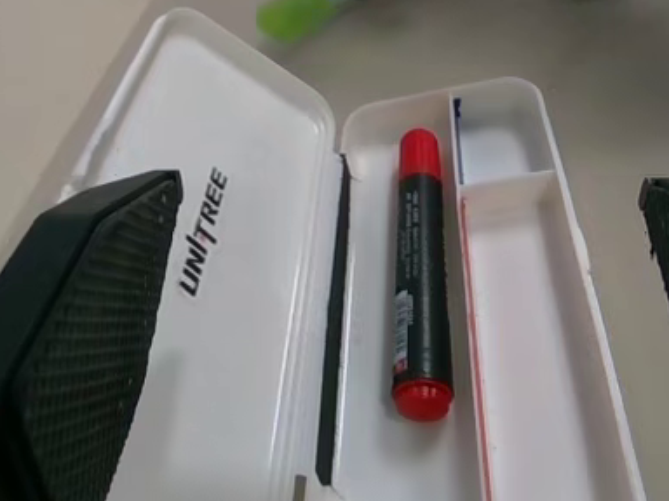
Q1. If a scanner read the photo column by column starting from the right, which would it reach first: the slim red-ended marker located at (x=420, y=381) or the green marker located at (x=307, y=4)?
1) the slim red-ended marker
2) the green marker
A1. 1

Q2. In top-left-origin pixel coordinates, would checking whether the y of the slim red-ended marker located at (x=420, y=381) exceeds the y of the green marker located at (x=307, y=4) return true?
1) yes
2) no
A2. 1

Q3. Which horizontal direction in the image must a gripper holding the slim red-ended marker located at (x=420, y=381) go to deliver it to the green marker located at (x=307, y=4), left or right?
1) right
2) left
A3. 2

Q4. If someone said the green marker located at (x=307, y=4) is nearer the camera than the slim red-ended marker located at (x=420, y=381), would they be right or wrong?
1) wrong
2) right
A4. 1

